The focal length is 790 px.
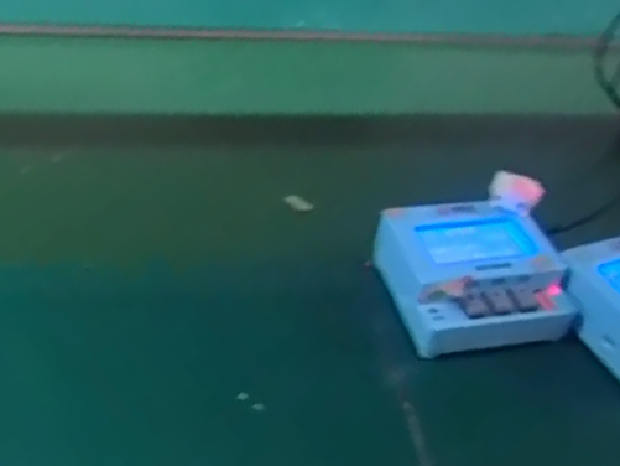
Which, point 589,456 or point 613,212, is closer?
point 589,456

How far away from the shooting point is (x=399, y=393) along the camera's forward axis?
18.43 inches

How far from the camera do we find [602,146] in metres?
0.80

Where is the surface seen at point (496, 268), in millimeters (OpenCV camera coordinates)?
(117, 22, 493)

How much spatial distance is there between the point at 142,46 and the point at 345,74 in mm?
335

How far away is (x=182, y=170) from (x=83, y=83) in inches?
26.39

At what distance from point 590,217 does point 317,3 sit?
715 millimetres

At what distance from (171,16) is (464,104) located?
0.82 meters

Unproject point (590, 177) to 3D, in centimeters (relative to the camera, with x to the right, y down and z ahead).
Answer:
(31.7, -6.2, 89.1)

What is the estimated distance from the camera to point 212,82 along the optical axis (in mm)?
1475

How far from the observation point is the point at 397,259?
510 mm

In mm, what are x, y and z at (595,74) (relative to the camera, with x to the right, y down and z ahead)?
(283, -156, 783)

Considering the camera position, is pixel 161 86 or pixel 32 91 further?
pixel 161 86

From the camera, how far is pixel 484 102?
3.485 ft

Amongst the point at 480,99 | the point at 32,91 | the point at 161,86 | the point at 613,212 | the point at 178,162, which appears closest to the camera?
the point at 178,162

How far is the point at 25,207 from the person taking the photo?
0.69 metres

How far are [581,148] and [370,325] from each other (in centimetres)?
41.3

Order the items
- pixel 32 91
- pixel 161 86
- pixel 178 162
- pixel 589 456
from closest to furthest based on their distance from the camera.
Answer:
pixel 589 456
pixel 178 162
pixel 32 91
pixel 161 86

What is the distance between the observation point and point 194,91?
4.997 ft

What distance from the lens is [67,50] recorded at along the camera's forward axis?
1238 mm

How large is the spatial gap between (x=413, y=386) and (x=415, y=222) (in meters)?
0.11

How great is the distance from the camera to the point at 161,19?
67.06 inches
